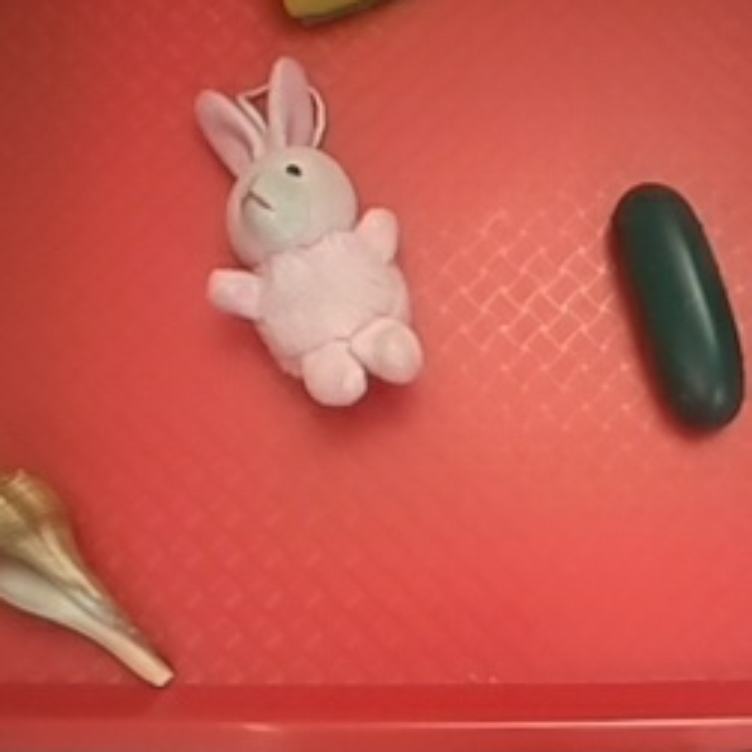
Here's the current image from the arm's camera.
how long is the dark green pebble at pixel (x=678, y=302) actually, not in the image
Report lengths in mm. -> 70 millimetres
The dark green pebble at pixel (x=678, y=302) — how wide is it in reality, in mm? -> 24 millimetres
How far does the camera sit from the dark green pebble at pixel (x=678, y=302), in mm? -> 264 millimetres
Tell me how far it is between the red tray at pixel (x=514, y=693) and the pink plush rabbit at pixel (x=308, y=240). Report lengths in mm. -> 132 millimetres
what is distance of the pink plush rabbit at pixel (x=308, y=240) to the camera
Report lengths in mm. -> 252 millimetres
